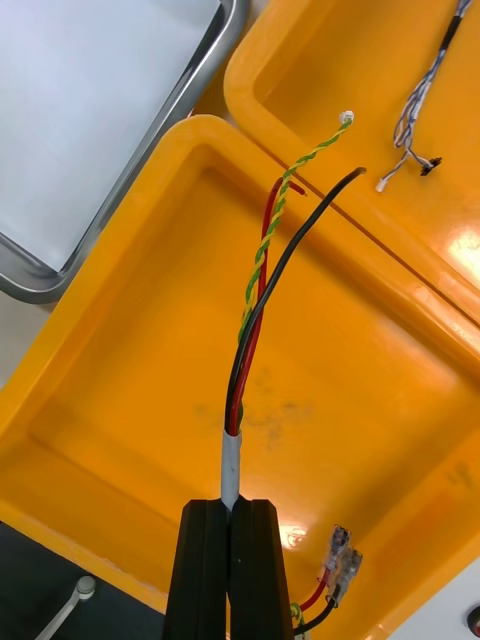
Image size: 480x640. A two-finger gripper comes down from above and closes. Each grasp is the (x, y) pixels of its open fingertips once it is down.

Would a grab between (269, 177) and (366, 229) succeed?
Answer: No

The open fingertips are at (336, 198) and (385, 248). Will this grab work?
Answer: No

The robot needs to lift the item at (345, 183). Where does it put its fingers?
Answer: [[304, 184], [335, 225]]

